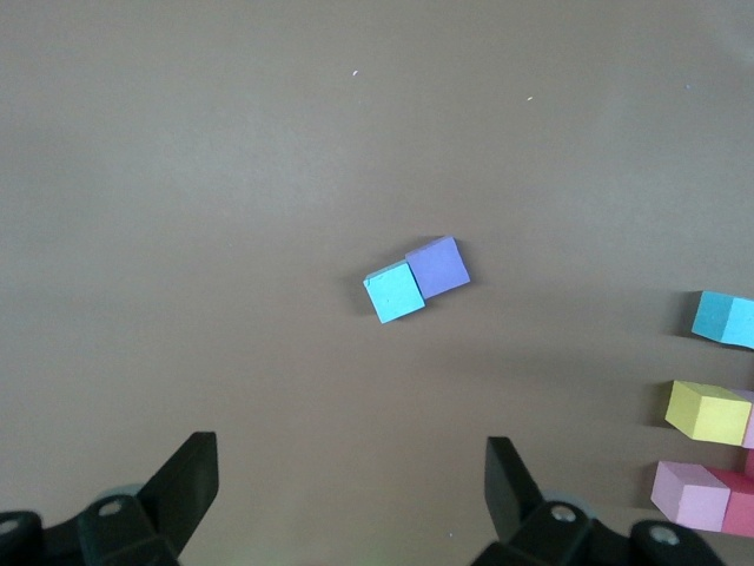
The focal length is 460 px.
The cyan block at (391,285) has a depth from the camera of 0.56 metres.
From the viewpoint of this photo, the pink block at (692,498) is 0.59 metres away.
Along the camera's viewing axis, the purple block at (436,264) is 0.56 metres out.
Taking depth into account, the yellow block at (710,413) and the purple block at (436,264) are 0.40 metres apart.
